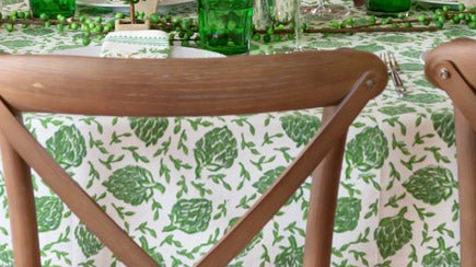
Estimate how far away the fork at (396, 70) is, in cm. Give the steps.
Edges: (387, 50), (402, 94)
True span ≈ 6.1 cm
Apparent span = √((402 - 387)² + (94 - 50)²) = 46 px
Focal length ≈ 1500 px
Depth = focal length · true span / apparent span = 1500 · 6.1 / 46 = 198.9 cm
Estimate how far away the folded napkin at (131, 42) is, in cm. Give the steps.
Edges: (101, 45), (171, 45)
True span ≈ 9.8 cm
Apparent span = 171 - 101 = 70 px
Depth = focal length · true span / apparent span = 1500 · 9.8 / 70 = 210.0 cm
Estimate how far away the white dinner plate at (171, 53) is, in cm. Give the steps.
Edges: (52, 53), (222, 54)
True span ≈ 23.8 cm
Apparent span = √((222 - 52)² + (54 - 53)²) = 170 px
Depth = focal length · true span / apparent span = 1500 · 23.8 / 170 = 210.0 cm
